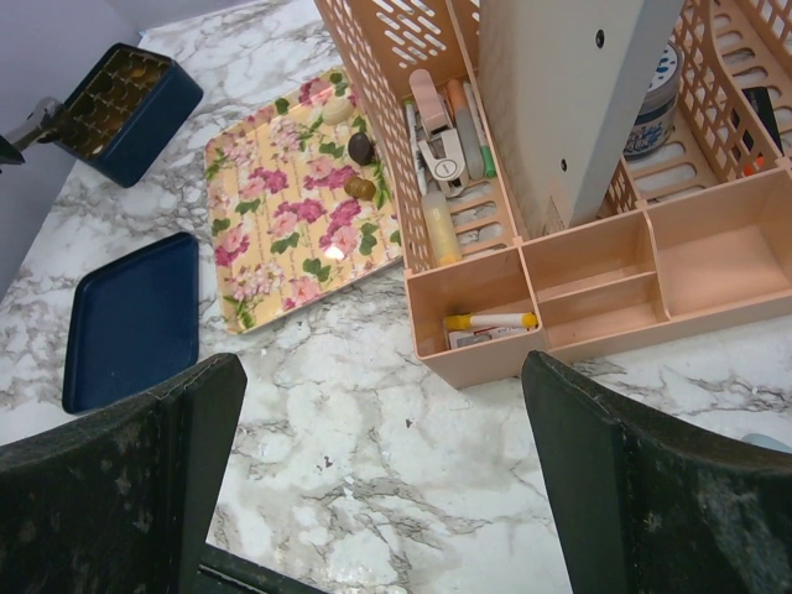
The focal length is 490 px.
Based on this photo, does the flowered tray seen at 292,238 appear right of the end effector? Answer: No.
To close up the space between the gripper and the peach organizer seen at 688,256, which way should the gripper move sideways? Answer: right
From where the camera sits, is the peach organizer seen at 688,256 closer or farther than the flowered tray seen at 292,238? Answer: closer
